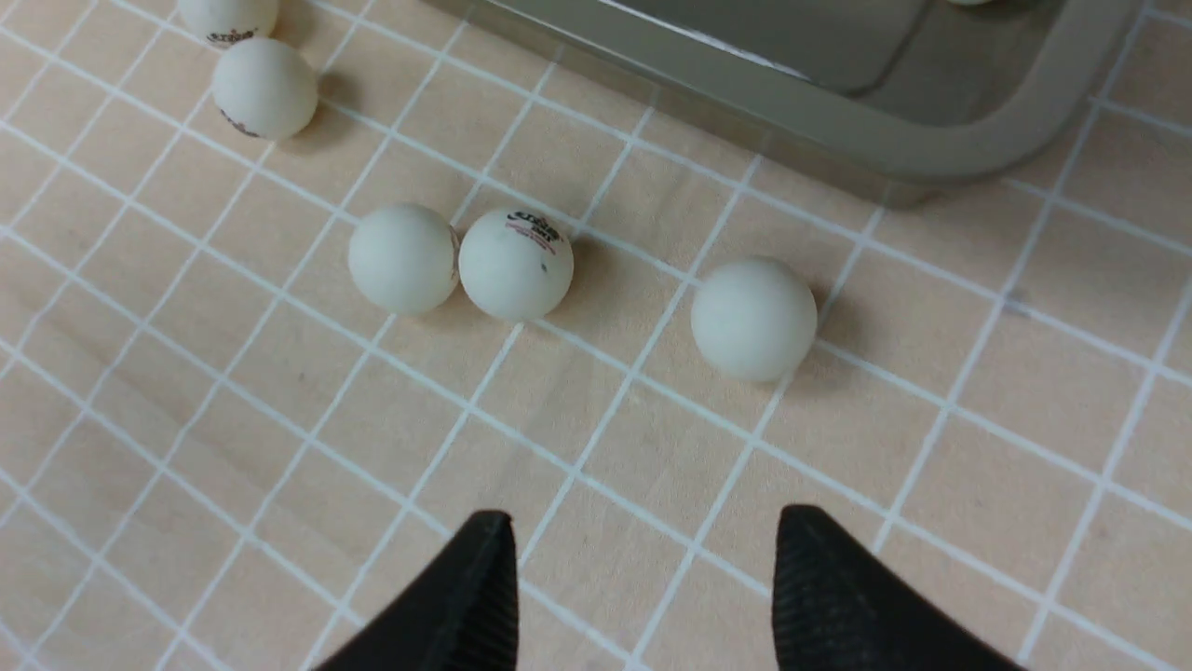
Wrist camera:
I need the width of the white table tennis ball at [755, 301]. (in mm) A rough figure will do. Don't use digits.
forty millimetres

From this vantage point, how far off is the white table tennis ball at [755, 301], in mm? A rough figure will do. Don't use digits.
two hundred fifty-eight millimetres

